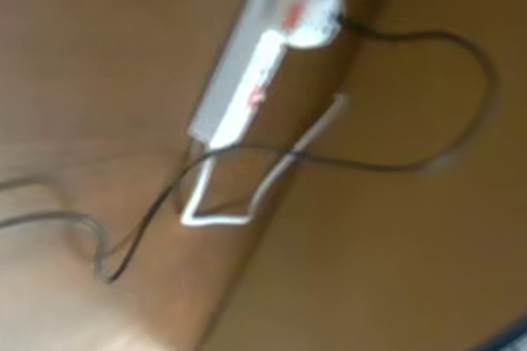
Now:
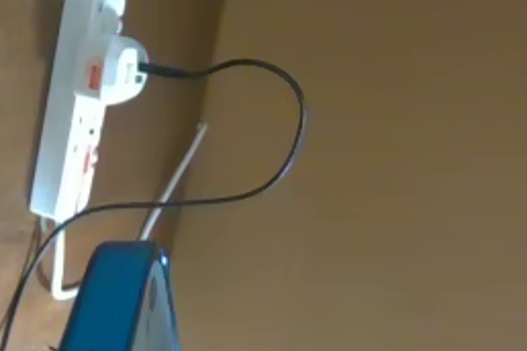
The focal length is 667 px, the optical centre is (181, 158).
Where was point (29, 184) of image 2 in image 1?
[196, 105]
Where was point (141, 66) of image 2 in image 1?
[335, 17]
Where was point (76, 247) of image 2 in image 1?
[219, 180]
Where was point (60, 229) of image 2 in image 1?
[208, 157]
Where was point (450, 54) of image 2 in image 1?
out of view
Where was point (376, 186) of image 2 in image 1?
[507, 198]
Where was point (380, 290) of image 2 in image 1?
[481, 301]
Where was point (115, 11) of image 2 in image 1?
out of view
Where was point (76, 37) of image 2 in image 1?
out of view
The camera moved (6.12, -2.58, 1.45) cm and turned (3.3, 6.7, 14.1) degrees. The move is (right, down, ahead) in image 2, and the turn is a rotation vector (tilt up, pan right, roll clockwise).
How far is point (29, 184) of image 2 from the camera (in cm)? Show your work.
Same point in image 1: (196, 105)
Lens distortion: small
Without the rotation = (196, 105) rotated by (-3.3, -6.7, -14.1) degrees = (110, 151)
Disparity in x = 110 - 29 = 81 px
Pixels from centre = 110 - 181 = -71 px
Depth = (focal length · move right - pixels from centre · move ahead) / disparity = (667 · 6.12 - (-71) · 1.45) / 81 = (4082.04 - (-102.95)) / 81 = 4184.99 / 81 = 51.7 cm
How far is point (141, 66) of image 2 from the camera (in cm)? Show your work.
Same point in image 1: (335, 17)
Lens distortion: small
Without the rotation = (335, 17) rotated by (-3.3, -6.7, -14.1) degrees = (221, 36)
Disparity in x = 221 - 141 = 80 px
Pixels from centre = 221 - 181 = 40 px
Depth = (focal length · move right - pixels from centre · move ahead) / disparity = (667 · 6.12 - 40 · 1.45) / 80 = (4082.04 - 58) / 80 = 4024.04 / 80 = 50.3 cm
